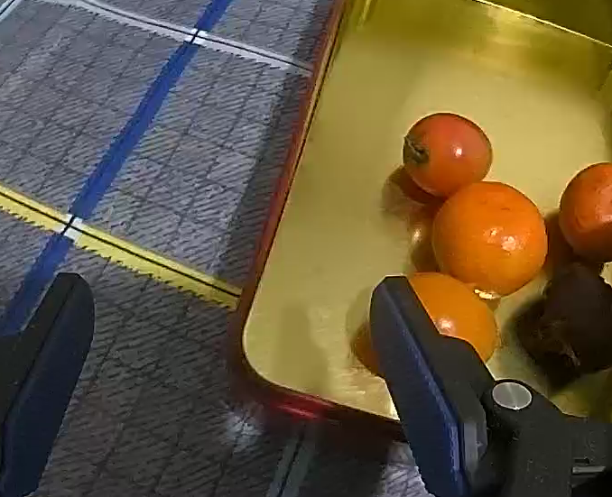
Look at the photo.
[INFO] Euclidean the surface at (327, 115)–the surface at (317, 143): 15 mm
[INFO] the surface at (357, 27) camera depth: 249 mm
[INFO] closer one (the surface at (51, 486), the surface at (105, 284)): The surface at (51, 486)
[INFO] farther of the surface at (275, 308) and the surface at (317, 143): The surface at (317, 143)
[INFO] the surface at (327, 115) vs the surface at (133, 383) nearer: The surface at (133, 383)
[INFO] distance between the surface at (105, 284) and the surface at (275, 308): 58 mm
